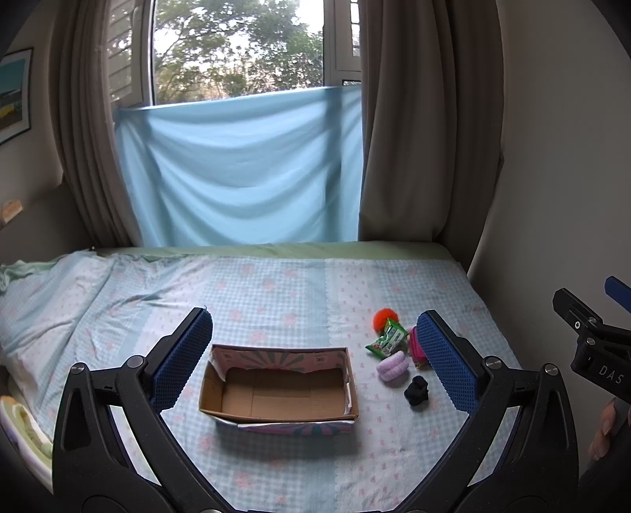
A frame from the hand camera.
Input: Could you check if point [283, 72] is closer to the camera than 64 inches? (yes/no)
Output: Yes.
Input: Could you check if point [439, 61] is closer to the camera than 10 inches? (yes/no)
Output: No.
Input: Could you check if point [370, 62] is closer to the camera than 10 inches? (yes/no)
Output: No.
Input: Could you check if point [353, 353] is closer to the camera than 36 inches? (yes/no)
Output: Yes.
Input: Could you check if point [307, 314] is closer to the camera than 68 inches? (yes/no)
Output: Yes.
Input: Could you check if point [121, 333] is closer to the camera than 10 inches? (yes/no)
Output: No.
